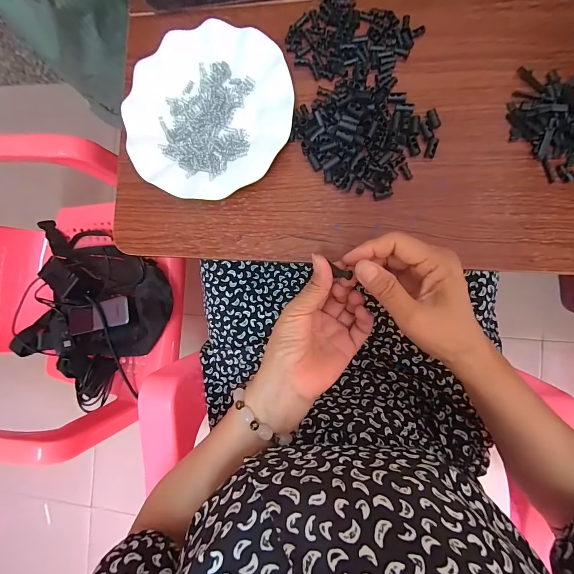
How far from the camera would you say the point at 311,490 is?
205 mm

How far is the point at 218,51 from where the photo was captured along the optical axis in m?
0.35

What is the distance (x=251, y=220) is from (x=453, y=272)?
21.2 centimetres

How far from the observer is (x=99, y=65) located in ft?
2.04

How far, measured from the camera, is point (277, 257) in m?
0.35

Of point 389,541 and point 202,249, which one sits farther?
point 202,249

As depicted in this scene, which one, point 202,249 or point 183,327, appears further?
point 183,327

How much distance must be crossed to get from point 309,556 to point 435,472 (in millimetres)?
105

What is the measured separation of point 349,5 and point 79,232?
2.000 feet

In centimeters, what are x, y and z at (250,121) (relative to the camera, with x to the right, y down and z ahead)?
(-4.0, -18.3, 35.0)

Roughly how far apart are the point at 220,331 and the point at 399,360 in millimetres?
258

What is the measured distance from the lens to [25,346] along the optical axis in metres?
0.61

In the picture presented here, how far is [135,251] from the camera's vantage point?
14.76 inches

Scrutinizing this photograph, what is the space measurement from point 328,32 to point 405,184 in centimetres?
18.4

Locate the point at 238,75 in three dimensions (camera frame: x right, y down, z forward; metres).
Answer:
(-0.055, -0.235, 0.353)

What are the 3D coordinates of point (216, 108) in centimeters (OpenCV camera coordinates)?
(-7.9, -20.1, 35.6)

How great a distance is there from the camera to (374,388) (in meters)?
0.39

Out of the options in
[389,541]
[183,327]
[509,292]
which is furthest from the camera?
[509,292]

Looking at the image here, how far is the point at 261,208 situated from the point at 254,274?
0.15 m

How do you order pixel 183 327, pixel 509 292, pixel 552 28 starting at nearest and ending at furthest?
1. pixel 552 28
2. pixel 183 327
3. pixel 509 292

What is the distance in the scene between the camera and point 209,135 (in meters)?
0.35

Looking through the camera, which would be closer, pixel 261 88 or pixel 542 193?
pixel 542 193

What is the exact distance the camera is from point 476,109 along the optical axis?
316mm
